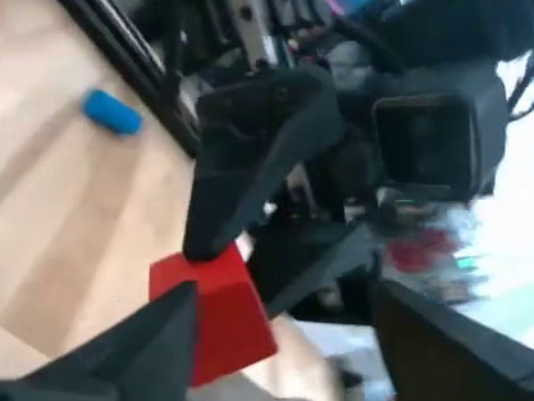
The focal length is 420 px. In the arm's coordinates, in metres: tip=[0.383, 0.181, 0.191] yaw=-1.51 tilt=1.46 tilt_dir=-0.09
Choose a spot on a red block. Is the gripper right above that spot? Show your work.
Red block: pixel (215, 314)
Going straight down, the gripper lands at: (248, 320)
Gap right in the image ~ -0.007 m
Gap up in the image ~ -0.001 m
Image right, in the arm's axes = (cos(yaw), sin(yaw)) = (cos(-1.51), sin(-1.51)) = (0.061, -0.998)
Image up, in the arm's axes = (-sin(yaw), cos(yaw)) = (0.998, 0.061)
Move = gap right * image right + gap up * image up = -0.007 * (0.061, -0.998) + (-0.001) * (0.998, 0.061) = (-0.001, 0.007) m
Target = tip + move = (0.383, 0.181) + (-0.001, 0.007) = (0.382, 0.188) m
Distance to move = sqrt((-0.001)**2 + 0.007**2) = 0.007 m
Lined up (within 0.02 m)? 0.007 < 0.02, so yes
